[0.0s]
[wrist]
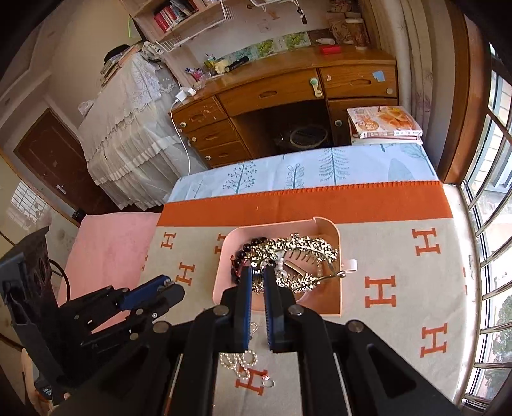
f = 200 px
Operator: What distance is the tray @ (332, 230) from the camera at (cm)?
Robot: 25.6 cm
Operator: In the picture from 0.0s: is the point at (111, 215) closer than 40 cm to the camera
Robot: no
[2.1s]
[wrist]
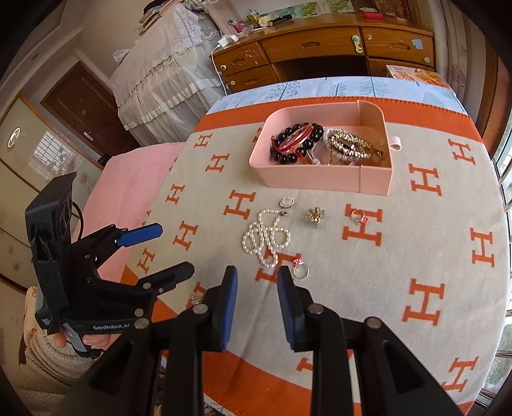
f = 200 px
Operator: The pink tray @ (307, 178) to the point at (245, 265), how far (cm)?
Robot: 13.3 cm
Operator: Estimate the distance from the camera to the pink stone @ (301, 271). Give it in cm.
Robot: 20.8 cm
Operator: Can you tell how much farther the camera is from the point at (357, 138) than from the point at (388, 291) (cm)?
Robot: 7.7 cm
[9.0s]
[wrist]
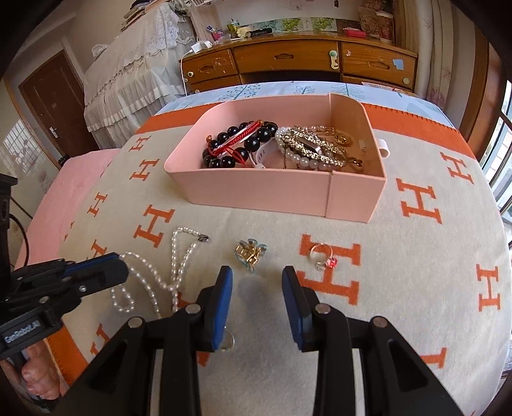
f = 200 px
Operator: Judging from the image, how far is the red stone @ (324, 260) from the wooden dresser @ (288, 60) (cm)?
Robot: 90.7 cm
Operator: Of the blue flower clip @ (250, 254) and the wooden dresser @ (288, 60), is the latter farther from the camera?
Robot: yes
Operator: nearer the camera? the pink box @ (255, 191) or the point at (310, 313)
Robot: the point at (310, 313)
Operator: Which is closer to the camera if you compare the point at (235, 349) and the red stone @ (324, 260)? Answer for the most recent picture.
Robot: the point at (235, 349)
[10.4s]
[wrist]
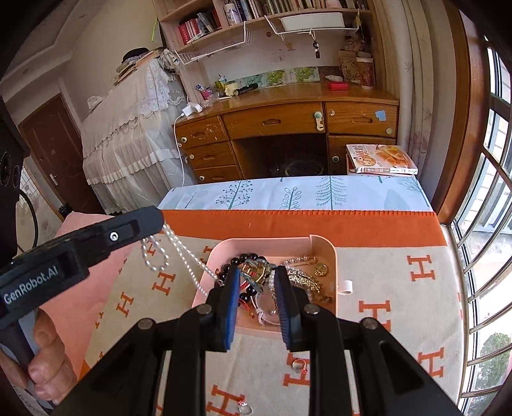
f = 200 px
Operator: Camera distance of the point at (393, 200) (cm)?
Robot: 31.4 cm
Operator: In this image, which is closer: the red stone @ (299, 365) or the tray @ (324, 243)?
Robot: the red stone
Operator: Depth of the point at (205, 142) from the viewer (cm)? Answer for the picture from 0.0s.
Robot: 111.4 cm
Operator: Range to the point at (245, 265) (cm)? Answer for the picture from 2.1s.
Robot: 24.1 cm
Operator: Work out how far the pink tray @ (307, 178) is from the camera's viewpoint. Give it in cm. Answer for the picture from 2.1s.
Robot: 22.6 cm
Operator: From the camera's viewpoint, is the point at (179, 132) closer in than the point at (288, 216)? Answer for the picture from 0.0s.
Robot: no
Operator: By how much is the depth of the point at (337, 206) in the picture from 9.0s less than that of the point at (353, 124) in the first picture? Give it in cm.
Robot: 41.7 cm
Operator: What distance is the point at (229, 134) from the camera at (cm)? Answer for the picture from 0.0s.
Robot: 102.9 cm
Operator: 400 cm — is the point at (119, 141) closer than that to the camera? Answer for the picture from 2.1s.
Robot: yes
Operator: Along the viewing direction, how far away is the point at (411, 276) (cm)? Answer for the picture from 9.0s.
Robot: 10.6 cm
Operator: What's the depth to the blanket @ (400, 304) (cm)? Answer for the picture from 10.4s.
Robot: 19.2 cm
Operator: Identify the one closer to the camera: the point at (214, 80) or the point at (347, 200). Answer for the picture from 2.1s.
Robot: the point at (347, 200)
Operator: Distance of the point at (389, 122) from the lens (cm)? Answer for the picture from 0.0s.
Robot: 48.2 cm
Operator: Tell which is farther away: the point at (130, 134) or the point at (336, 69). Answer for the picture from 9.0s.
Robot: the point at (130, 134)
